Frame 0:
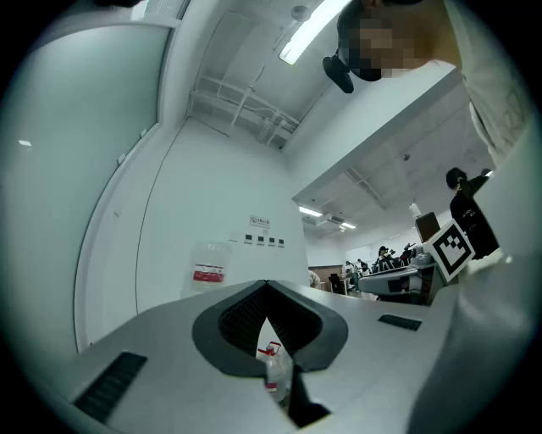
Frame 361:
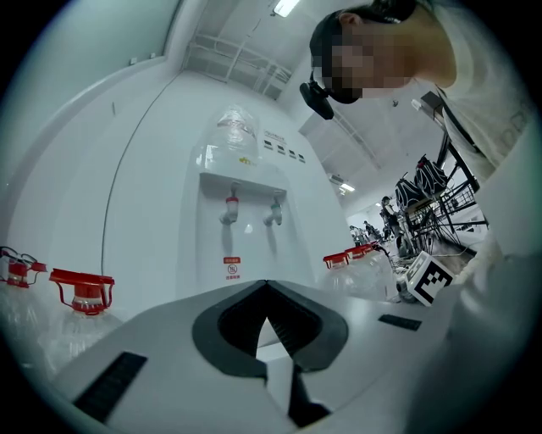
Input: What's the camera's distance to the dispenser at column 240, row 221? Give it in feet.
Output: 1.0
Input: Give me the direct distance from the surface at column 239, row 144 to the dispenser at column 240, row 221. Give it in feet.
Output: 1.0
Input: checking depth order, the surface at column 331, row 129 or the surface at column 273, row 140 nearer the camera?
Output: surface at column 273, row 140
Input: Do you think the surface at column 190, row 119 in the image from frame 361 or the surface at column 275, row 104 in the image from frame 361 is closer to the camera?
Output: surface at column 190, row 119 in the image from frame 361
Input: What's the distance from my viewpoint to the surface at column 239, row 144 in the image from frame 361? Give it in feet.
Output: 1.4
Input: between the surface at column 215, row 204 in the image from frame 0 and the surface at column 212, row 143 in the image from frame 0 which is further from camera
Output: surface at column 212, row 143 in the image from frame 0
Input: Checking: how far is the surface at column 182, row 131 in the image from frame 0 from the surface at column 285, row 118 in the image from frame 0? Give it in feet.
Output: 5.3
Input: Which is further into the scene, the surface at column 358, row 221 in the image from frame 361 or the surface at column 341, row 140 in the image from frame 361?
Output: surface at column 358, row 221 in the image from frame 361
